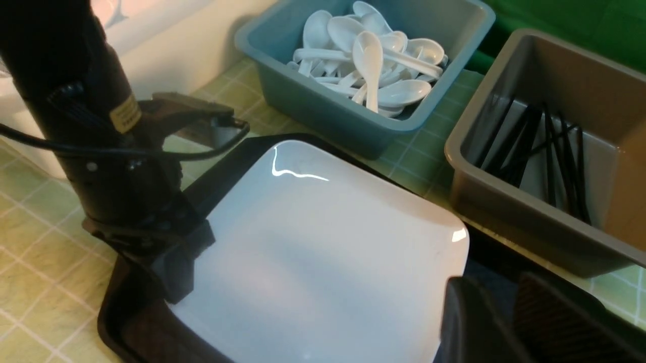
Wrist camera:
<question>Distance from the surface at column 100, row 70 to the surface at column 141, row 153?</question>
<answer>51 millimeters</answer>
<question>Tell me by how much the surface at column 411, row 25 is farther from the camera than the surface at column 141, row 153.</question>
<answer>345 millimeters</answer>
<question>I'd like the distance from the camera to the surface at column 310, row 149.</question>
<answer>494 millimeters</answer>
